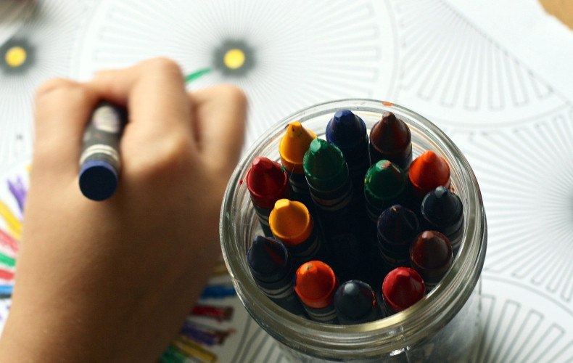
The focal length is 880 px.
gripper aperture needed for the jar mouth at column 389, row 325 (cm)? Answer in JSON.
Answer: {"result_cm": 7.4}
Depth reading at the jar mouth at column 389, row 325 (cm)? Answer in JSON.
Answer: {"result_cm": 23.8}
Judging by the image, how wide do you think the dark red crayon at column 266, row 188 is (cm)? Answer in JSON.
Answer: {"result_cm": 1.3}
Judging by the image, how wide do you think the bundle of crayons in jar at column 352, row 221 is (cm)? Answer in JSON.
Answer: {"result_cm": 6.0}
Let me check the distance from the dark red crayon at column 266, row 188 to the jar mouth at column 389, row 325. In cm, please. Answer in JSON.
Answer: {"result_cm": 5.2}
